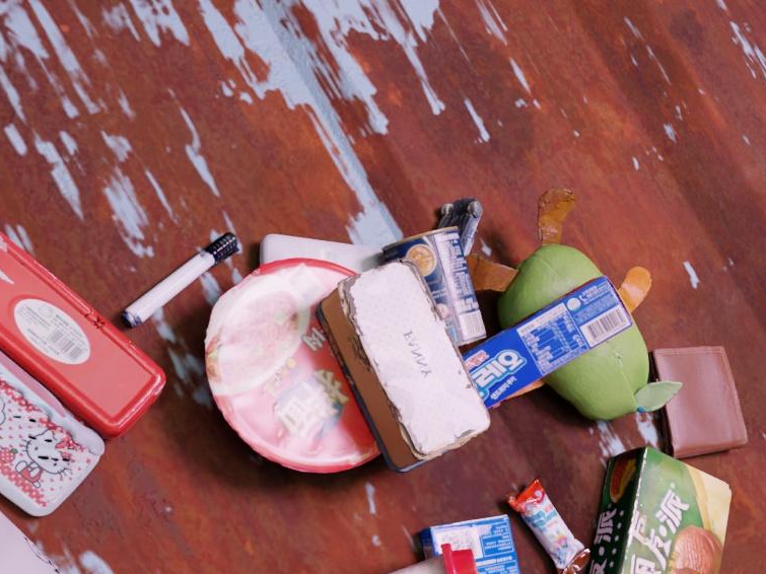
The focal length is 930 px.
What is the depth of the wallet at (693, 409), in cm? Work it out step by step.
Edge pixels: (690, 347), (709, 454)
Actual size ≈ 12.0 cm
Size in the image = √((709 − 690)² + (454 − 347)²) = 109 px
Distance from the camera = focal length × actual size ÷ size in the image = 930 × 12.0 ÷ 109 = 102.4 cm
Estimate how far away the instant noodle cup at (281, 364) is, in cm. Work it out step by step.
Edge pixels: (296, 257), (296, 470)
Actual size ≈ 18.8 cm
Size in the image = 470 − 257 = 213 px
Distance from the camera = focal length × actual size ÷ size in the image = 930 × 18.8 ÷ 213 = 82.1 cm
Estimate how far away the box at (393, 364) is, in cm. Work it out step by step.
Edge pixels: (358, 273), (445, 453)
Actual size ≈ 17.0 cm
Size in the image = √((445 − 358)² + (453 − 273)²) = 200 px
Distance from the camera = focal length × actual size ÷ size in the image = 930 × 17.0 ÷ 200 = 79.0 cm
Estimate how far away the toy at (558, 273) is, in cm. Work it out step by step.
Edge pixels: (541, 194), (626, 415)
Actual size ≈ 24.0 cm
Size in the image = √((626 − 541)² + (415 − 194)²) = 237 px
Distance from the camera = focal length × actual size ÷ size in the image = 930 × 24.0 ÷ 237 = 94.2 cm
